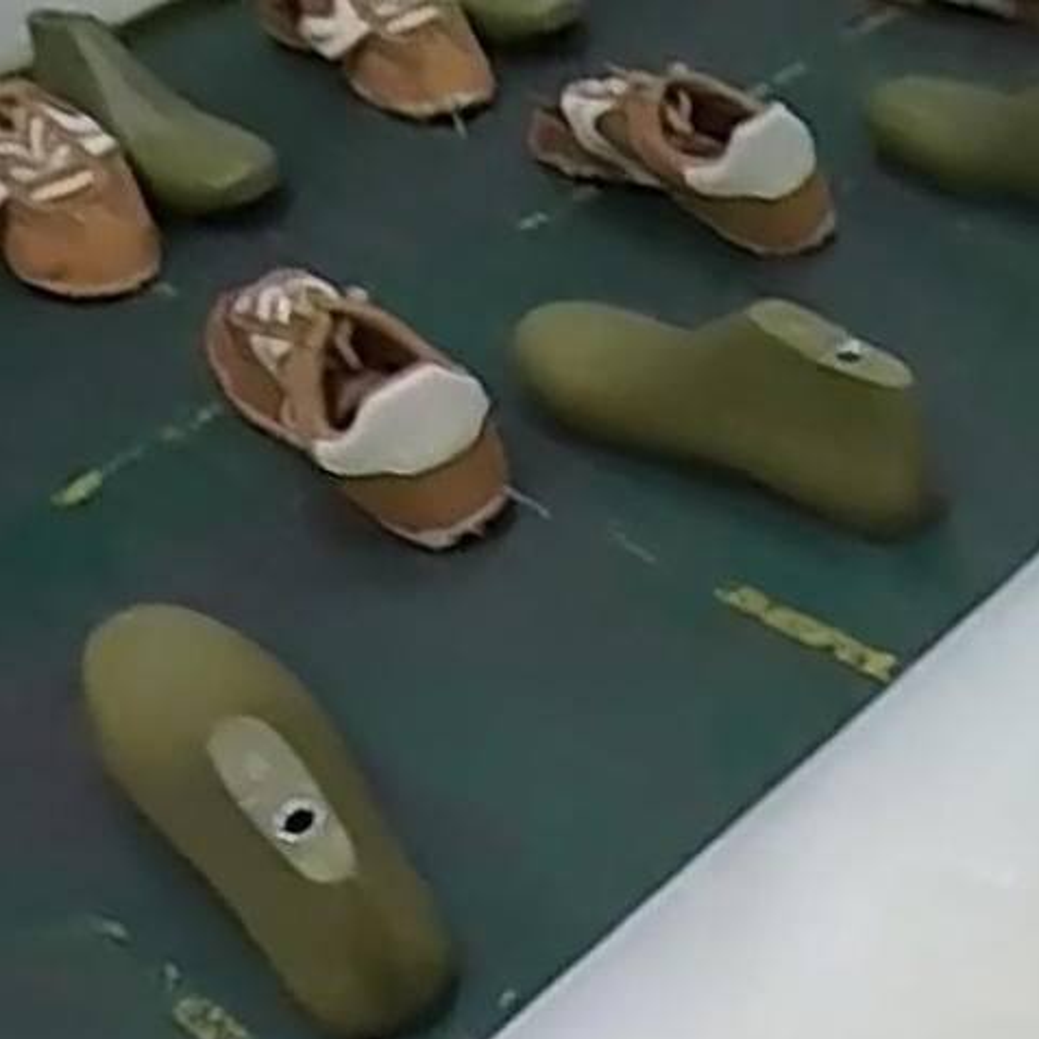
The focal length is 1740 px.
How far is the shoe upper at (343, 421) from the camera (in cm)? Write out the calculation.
Edge pixels: (223, 293), (501, 514)
Actual size ≈ 16.8 cm
Size in the image = √((501 - 223)² + (514 - 293)²) = 355 px
Distance from the camera = focal length · actual size / size in the image = 1740 · 16.8 / 355 = 82.3 cm
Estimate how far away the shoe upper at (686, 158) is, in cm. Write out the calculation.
Edge pixels: (536, 108), (834, 232)
Actual size ≈ 17.8 cm
Size in the image = √((834 - 536)² + (232 - 108)²) = 323 px
Distance from the camera = focal length · actual size / size in the image = 1740 · 17.8 / 323 = 95.9 cm
